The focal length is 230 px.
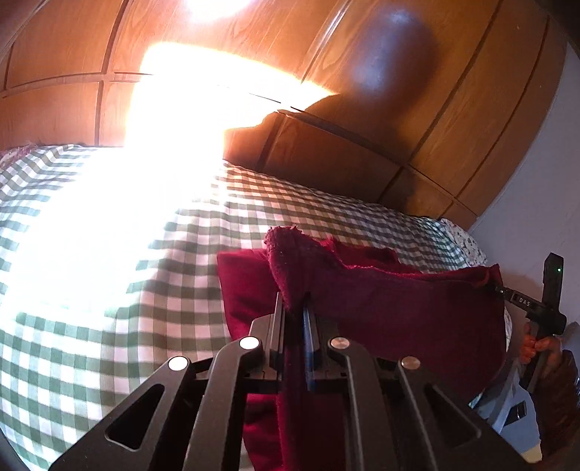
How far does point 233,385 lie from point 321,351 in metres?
0.03

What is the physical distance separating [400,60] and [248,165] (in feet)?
1.29

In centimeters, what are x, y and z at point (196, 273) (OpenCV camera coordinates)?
(-9.5, 3.8, 21.4)

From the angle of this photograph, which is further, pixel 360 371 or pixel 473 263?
pixel 473 263

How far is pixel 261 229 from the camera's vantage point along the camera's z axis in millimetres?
305

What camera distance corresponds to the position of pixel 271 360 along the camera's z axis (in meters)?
0.07

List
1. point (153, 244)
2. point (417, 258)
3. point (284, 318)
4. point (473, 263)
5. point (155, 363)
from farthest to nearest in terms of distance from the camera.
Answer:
1. point (473, 263)
2. point (417, 258)
3. point (153, 244)
4. point (155, 363)
5. point (284, 318)

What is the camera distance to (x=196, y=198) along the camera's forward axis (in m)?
0.30

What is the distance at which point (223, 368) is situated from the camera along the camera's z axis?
6.0 centimetres

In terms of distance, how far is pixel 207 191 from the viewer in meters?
0.33

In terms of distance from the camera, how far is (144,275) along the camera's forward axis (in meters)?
0.18

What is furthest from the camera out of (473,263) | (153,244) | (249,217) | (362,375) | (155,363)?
(473,263)

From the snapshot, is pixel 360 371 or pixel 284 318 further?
pixel 284 318

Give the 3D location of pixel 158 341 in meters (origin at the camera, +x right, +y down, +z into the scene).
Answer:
(-0.105, 0.085, 0.146)

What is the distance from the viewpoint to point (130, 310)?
152 mm

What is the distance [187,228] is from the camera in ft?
0.83

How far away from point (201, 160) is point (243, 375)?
0.41 metres

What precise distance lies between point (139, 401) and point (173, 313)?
0.14 m

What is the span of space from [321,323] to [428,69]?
21.75 inches

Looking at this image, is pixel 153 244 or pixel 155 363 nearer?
pixel 155 363

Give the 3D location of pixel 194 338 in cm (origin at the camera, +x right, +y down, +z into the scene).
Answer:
(-8.1, 8.6, 16.6)

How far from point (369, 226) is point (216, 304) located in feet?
1.15

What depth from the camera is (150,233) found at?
222 mm
